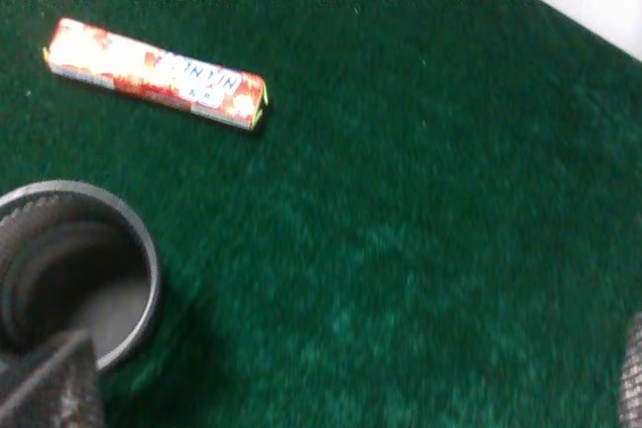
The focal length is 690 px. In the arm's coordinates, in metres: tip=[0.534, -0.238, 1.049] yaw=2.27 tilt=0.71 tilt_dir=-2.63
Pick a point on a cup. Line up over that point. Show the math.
Cup: pixel (62, 272)
Spot straight below the gripper: (251, 392)
Gap right in the picture ≈ -0.108 m
Gap up in the picture ≈ 0.066 m
Picture right, in the arm's axes = (cos(yaw), sin(yaw)) = (cos(2.27), sin(2.27)) = (-0.644, 0.765)
Picture up, in the arm's axes = (-sin(yaw), cos(yaw)) = (-0.765, -0.644)
Move = gap right * picture right + gap up * picture up = -0.108 * (-0.644, 0.765) + 0.066 * (-0.765, -0.644) = (0.019, -0.125) m
Target = tip + move = (0.534, -0.238) + (0.019, -0.125) = (0.553, -0.363) m
Distance to move = sqrt(0.019^2 + (-0.125)^2) = 0.126 m
Lined up before the move (within 0.02 m)? 0.126 >= 0.02, so no
